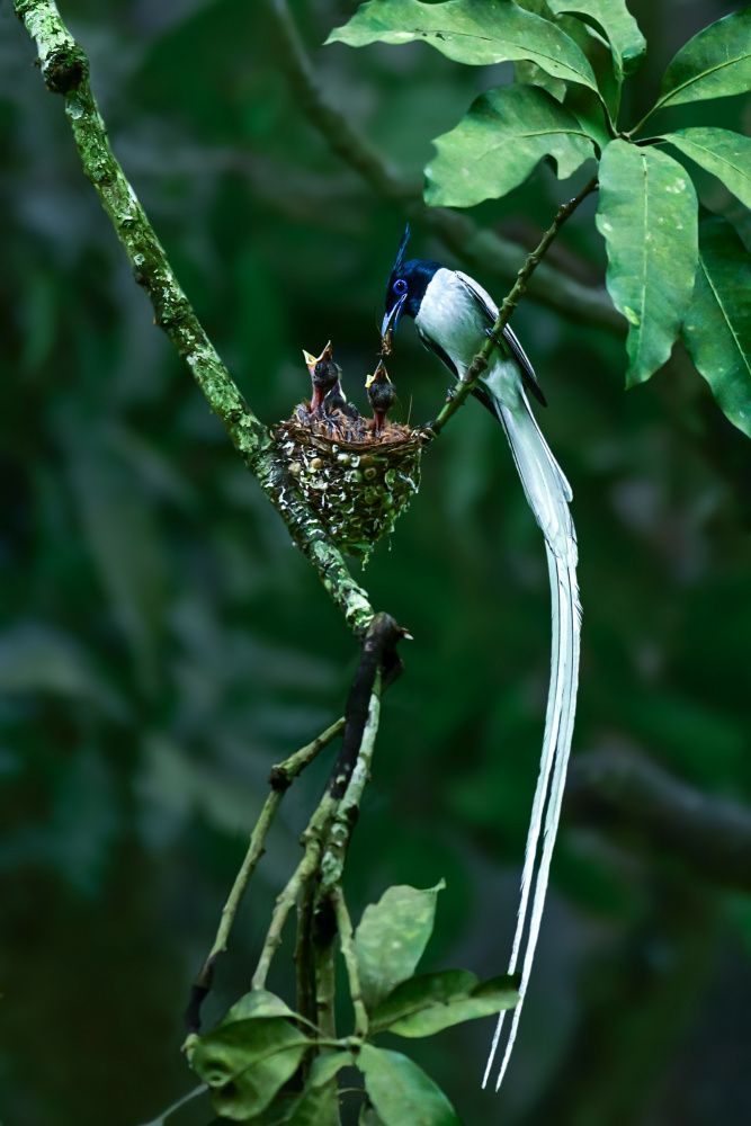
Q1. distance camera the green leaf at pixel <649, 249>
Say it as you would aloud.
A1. fifty-seven centimetres

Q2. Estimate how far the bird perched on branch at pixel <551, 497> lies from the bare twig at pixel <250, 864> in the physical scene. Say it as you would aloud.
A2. twenty-six centimetres

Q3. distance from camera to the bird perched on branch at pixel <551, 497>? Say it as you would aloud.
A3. seventy-two centimetres

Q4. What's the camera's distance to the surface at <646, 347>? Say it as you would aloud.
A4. fifty-seven centimetres

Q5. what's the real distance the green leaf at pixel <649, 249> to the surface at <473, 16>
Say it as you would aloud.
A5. thirteen centimetres

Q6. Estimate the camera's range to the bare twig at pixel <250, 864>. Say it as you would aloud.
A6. fifty-five centimetres

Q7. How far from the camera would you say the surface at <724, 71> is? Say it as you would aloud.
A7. sixty-two centimetres

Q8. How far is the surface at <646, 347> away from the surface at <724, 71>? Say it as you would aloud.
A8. fourteen centimetres

